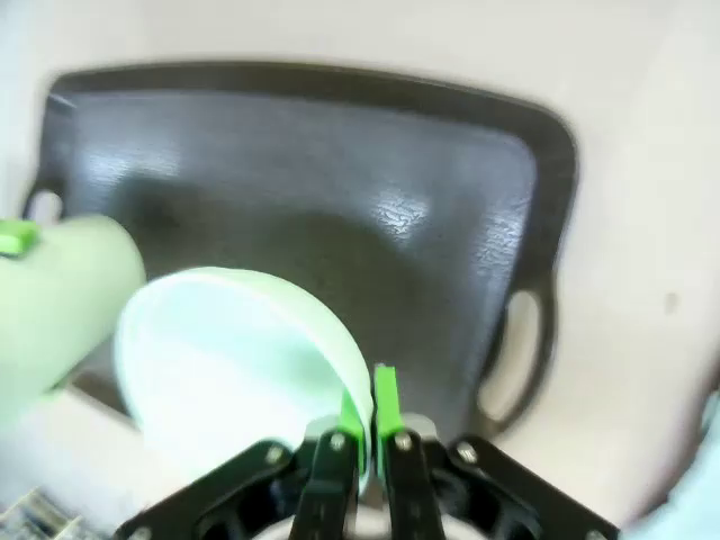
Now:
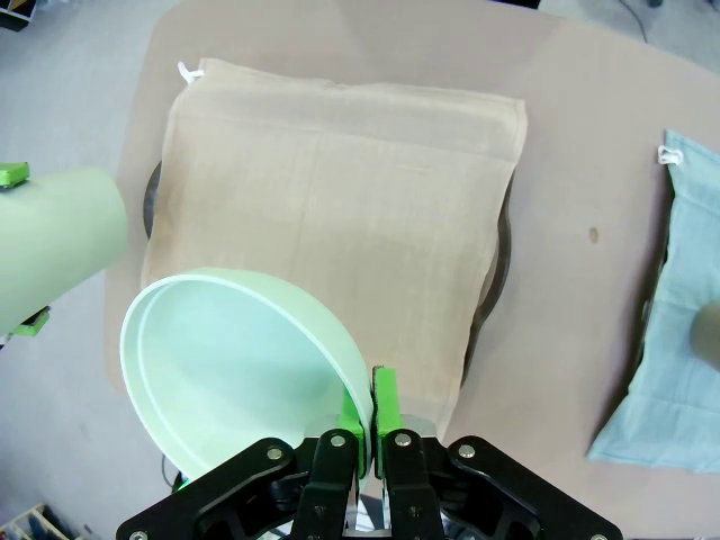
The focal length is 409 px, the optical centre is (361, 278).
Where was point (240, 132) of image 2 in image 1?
[124, 134]
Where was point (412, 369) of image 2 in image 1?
hidden
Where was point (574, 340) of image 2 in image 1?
[619, 441]
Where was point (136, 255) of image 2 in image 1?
hidden
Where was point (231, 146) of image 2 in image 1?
[114, 157]
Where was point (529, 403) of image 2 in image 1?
hidden
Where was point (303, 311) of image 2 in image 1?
moved
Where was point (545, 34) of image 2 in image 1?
out of view
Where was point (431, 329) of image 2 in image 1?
hidden
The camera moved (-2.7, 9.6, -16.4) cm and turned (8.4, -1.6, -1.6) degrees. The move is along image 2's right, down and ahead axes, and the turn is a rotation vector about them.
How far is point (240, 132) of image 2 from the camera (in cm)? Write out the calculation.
Match in image 1: (124, 134)
Lens distortion: too large to triangulate
Depth ≈ 44.1 cm
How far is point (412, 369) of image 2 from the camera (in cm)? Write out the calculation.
Match in image 1: hidden, so can't triangulate
Depth ≈ 40.9 cm
